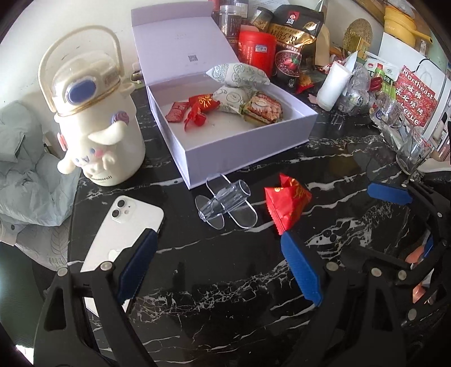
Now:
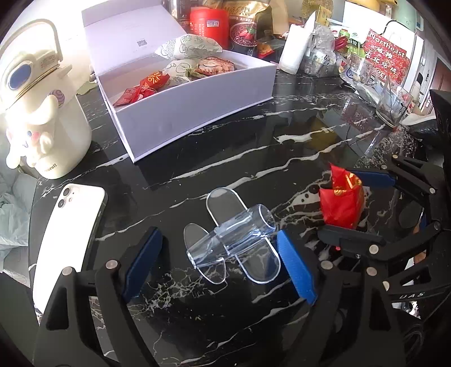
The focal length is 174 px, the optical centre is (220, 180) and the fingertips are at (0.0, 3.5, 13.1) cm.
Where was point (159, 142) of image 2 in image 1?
[212, 175]
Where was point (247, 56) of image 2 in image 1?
[291, 95]
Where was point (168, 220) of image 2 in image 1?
[218, 244]
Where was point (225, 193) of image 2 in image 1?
[262, 229]
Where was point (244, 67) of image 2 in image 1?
[289, 108]
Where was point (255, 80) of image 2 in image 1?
[298, 127]
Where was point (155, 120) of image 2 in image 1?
[215, 159]
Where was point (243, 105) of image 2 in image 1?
[284, 147]
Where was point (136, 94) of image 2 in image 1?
[188, 116]
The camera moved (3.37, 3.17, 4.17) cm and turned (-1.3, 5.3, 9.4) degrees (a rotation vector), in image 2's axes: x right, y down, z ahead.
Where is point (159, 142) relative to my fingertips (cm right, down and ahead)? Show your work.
Match in image 1: (212, 175)
Lens distortion: too large to triangulate
Estimated depth ~ 17.2 cm
Right of the camera ~ -6.4 cm
Down from the camera ~ -4.0 cm
From the fingertips = (right, down, depth) - fingertips = (-6.4, -4.0, 17.2) - (0.0, 3.5, 13.1) = (-6.4, -7.5, 4.1) cm
Would the fingertips close on that exact spot? no
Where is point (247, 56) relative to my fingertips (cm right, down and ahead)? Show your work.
Match in image 1: (291, 95)
Lens distortion: too large to triangulate
Estimated depth ~ 23.0 cm
Right of the camera ~ 4.5 cm
Down from the camera ~ -20.5 cm
From the fingertips = (right, down, depth) - fingertips = (4.5, -20.5, 23.0) - (0.0, 3.5, 13.1) = (4.5, -24.0, 9.9) cm
Would the fingertips close on that exact spot? no
